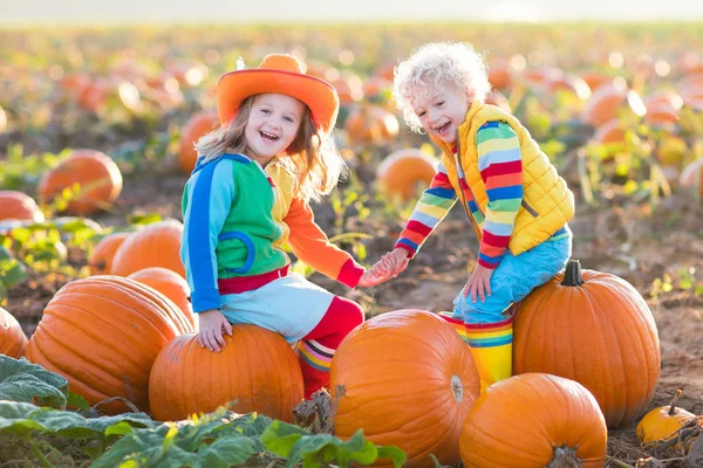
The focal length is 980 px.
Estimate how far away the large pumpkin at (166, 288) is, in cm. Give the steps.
Edges: (129, 274), (195, 324)
Real span ≈ 38.8 cm
Span in pixels = √((195 − 129)² + (324 − 274)²) = 83 px
Depth = focal length × real span / span in pixels = 980 × 38.8 / 83 = 458.1 cm
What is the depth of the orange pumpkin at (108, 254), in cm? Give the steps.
Edges: (116, 233), (95, 274)
Real span ≈ 27.2 cm
Span in pixels = √((116 − 95)² + (274 − 233)²) = 46 px
Depth = focal length × real span / span in pixels = 980 × 27.2 / 46 = 579.5 cm
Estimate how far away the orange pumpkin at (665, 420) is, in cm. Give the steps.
Edges: (640, 443), (684, 409)
Real span ≈ 19.7 cm
Span in pixels = √((684 − 640)² + (443 − 409)²) = 56 px
Depth = focal length × real span / span in pixels = 980 × 19.7 / 56 = 344.8 cm
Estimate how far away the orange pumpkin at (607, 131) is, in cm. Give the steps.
Edges: (594, 134), (624, 134)
Real span ≈ 25.8 cm
Span in pixels = 624 − 594 = 30 px
Depth = focal length × real span / span in pixels = 980 × 25.8 / 30 = 842.8 cm
